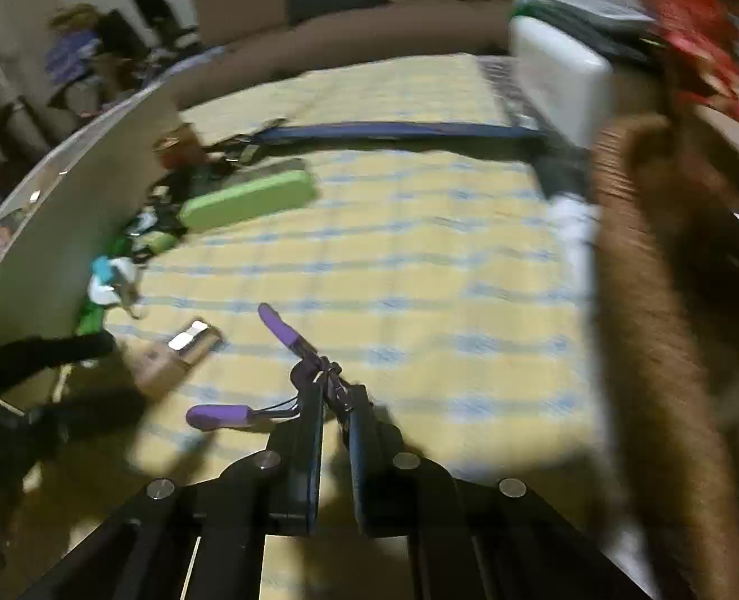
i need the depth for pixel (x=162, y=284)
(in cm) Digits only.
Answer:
23
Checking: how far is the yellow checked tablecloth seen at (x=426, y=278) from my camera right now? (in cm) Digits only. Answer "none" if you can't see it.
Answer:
19
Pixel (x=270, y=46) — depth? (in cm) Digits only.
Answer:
81
